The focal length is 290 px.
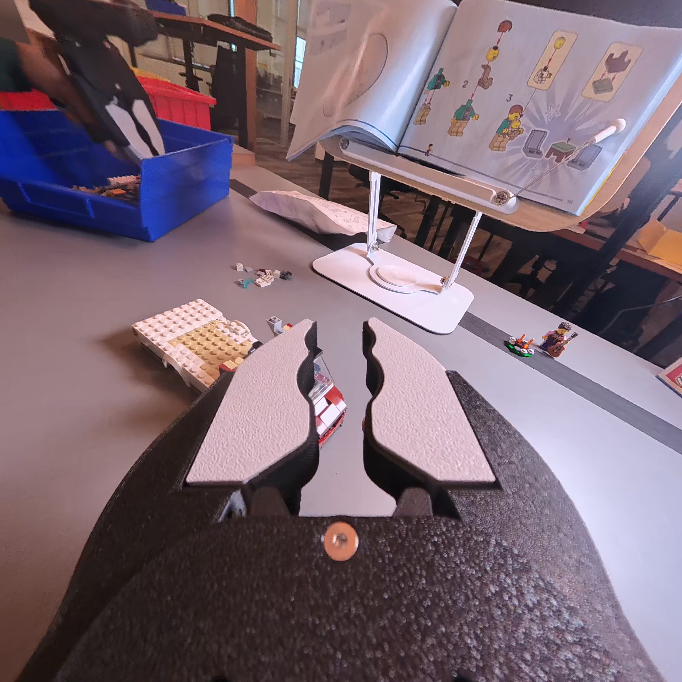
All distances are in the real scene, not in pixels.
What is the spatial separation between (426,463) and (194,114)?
99.6cm

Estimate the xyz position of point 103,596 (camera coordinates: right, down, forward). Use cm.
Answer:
(-3.8, 4.1, 4.6)

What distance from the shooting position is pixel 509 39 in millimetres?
246

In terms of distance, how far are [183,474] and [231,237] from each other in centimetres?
45.3

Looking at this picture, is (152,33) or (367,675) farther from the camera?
(152,33)

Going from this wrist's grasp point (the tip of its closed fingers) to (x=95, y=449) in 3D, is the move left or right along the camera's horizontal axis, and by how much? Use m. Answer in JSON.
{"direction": "left", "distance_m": 0.156}

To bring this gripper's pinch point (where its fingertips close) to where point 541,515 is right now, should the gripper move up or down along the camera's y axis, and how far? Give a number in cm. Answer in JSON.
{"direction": "down", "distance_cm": 4.3}

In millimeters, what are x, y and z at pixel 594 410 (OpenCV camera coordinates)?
(272, 75, 308)

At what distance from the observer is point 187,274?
0.349 m

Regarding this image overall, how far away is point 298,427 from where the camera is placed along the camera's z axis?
0.246ft

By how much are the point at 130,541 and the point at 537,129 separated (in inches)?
14.45

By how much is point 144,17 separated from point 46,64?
0.426 ft

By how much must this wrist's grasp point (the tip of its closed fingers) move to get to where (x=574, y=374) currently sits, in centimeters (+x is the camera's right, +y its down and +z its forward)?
(28.8, 4.9, 20.9)

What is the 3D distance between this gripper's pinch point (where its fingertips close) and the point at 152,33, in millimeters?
418

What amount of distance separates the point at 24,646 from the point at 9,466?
0.093 metres

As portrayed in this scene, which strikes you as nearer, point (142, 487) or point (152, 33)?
point (142, 487)

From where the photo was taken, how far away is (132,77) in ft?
1.206

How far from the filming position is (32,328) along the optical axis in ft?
0.797

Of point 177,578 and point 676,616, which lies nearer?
point 177,578

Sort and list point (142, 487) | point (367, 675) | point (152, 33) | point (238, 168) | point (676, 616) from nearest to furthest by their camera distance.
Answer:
1. point (367, 675)
2. point (142, 487)
3. point (676, 616)
4. point (152, 33)
5. point (238, 168)

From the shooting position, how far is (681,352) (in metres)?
1.527

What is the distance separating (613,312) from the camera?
1.541 meters

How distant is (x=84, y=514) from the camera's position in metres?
0.156

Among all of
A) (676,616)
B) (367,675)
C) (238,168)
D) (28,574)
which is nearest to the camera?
(367,675)

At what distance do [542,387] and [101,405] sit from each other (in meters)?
0.414

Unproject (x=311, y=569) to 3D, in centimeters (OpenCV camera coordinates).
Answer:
(-0.5, 3.7, 4.6)

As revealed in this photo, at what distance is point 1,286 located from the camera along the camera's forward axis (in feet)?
0.892
